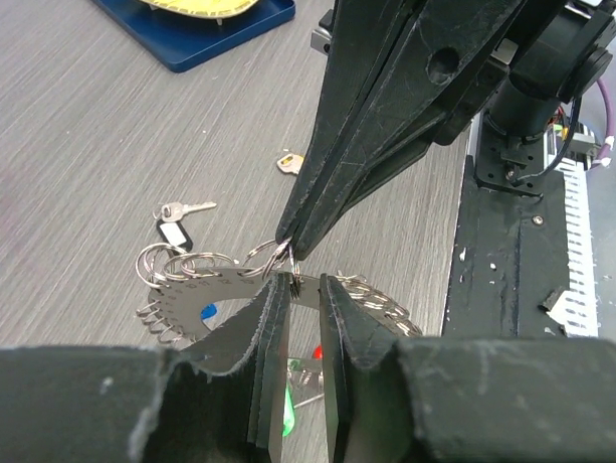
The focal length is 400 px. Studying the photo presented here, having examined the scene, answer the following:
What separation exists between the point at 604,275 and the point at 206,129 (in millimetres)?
429

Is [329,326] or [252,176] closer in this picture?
[329,326]

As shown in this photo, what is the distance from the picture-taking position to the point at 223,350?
0.077 metres

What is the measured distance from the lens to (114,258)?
1.177 feet

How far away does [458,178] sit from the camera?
418 mm

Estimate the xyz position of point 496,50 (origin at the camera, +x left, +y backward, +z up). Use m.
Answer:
(-0.064, -0.132, 0.061)

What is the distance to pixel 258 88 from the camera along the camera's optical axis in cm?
49.0

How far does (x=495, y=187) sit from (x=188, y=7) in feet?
1.496

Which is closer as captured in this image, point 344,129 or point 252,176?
point 344,129

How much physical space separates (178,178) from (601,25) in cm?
40.1

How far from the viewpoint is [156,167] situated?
41.7 centimetres

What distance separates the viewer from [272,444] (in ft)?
0.261

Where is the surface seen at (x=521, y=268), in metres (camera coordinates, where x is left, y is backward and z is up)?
(-0.196, -0.359, -0.034)

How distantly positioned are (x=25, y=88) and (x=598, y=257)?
66.2 cm

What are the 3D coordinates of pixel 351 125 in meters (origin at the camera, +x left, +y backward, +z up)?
(-0.014, -0.125, 0.034)

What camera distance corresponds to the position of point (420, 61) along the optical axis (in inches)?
4.39

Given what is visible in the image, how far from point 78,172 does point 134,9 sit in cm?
30.4

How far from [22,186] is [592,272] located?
1.844 feet

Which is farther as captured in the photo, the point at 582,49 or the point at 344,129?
the point at 582,49

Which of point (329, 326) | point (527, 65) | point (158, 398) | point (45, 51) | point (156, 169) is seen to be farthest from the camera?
point (45, 51)

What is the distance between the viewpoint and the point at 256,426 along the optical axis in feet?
0.205

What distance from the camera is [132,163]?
1.377ft

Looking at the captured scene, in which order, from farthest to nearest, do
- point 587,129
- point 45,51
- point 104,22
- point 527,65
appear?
point 104,22, point 45,51, point 587,129, point 527,65
